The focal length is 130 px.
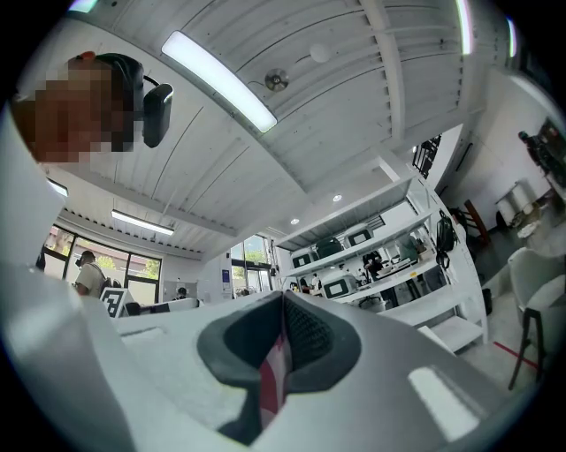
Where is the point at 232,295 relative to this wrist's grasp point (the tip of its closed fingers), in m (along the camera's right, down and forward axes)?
(-1.842, 2.508, 4.301)

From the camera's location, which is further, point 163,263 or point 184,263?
point 184,263

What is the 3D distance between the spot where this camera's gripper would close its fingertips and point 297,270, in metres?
1.474

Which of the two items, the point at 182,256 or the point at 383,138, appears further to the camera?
the point at 182,256

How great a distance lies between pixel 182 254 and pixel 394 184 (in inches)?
201.01

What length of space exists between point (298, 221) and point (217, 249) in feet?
17.279

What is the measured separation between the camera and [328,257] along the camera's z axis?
134.5cm

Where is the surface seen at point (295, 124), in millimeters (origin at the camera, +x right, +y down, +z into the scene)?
(170, -1313, 1474)

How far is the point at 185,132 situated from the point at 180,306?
76.92 inches

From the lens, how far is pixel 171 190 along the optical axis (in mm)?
1855

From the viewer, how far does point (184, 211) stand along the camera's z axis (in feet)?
7.693

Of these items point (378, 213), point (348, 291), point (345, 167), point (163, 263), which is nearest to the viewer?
point (348, 291)

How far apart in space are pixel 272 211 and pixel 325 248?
1.530 m

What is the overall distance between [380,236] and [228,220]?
2865 mm

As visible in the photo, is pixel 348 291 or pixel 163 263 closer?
pixel 348 291

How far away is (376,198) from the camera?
4.276ft

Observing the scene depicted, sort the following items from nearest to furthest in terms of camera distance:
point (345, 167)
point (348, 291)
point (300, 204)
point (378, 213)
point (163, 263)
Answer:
point (348, 291)
point (378, 213)
point (345, 167)
point (300, 204)
point (163, 263)

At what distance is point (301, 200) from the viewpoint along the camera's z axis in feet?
8.197

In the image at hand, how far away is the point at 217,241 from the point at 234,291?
2315 mm

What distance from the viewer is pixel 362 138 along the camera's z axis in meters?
1.748

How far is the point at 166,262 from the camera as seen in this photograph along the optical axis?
311.3 cm

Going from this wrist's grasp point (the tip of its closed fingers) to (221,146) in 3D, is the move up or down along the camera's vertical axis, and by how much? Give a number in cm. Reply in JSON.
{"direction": "up", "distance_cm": 110.2}

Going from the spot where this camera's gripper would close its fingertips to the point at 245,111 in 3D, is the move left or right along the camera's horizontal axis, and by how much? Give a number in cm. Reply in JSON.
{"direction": "left", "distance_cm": 32.7}

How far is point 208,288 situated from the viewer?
3800 millimetres

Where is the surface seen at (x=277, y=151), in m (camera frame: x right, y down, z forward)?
(-0.078, -1.077, 1.786)

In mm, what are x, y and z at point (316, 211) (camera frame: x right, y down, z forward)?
(1925, -818, 7510)

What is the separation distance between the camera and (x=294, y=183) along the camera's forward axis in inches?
82.94
